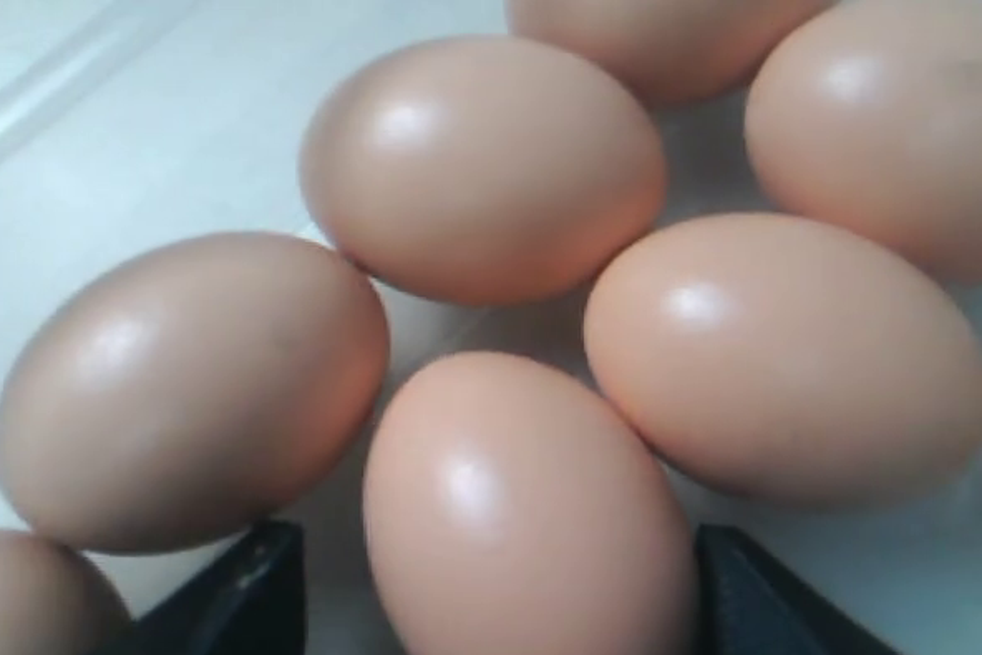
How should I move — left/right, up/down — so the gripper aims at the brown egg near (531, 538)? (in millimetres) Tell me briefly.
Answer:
Move 4 millimetres right and 15 millimetres up to align with the brown egg near (531, 538).
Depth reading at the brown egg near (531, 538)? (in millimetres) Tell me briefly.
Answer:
Depth: 103 millimetres.
